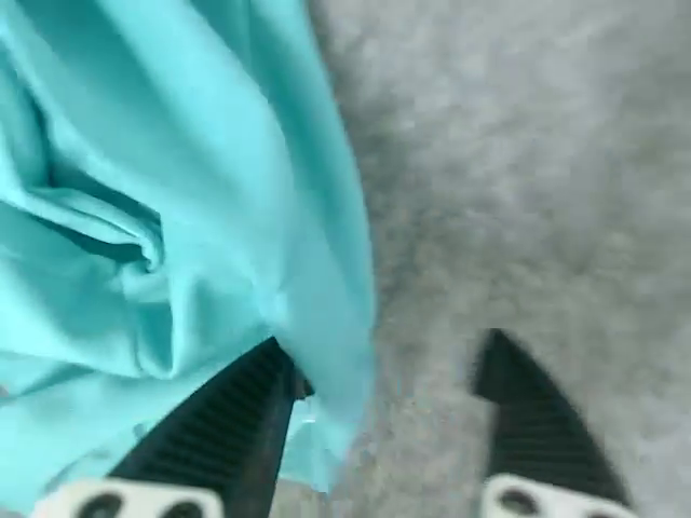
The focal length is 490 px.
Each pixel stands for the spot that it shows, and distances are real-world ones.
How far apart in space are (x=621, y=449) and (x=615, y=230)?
9.9 cm

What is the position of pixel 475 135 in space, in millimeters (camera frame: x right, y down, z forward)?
(37, -38, 150)

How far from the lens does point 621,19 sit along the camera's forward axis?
138mm

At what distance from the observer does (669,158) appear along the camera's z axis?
15.6 centimetres

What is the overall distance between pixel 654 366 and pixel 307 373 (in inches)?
5.56

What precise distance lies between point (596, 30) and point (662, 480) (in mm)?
189

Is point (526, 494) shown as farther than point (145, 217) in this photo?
No

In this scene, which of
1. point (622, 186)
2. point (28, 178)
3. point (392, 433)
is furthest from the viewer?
point (392, 433)

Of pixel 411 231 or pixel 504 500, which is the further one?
pixel 411 231

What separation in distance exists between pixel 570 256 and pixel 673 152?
0.044m

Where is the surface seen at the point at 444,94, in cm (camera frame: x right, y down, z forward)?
(2.6, -4.9, 14.4)

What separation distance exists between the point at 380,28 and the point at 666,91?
0.089 metres

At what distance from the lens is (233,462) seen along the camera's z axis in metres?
0.085

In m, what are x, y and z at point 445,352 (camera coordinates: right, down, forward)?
(0.033, 0.034, 0.180)

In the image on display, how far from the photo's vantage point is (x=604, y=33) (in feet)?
0.459

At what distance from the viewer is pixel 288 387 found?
0.113 m

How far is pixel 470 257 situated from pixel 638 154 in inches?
2.41

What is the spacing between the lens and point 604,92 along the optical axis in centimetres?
14.7

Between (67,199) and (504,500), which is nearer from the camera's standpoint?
(504,500)

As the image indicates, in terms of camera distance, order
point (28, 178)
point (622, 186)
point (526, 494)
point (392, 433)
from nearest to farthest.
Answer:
point (526, 494) < point (28, 178) < point (622, 186) < point (392, 433)

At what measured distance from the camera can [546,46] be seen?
0.140 m

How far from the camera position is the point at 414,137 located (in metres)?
0.149

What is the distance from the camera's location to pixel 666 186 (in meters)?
0.160
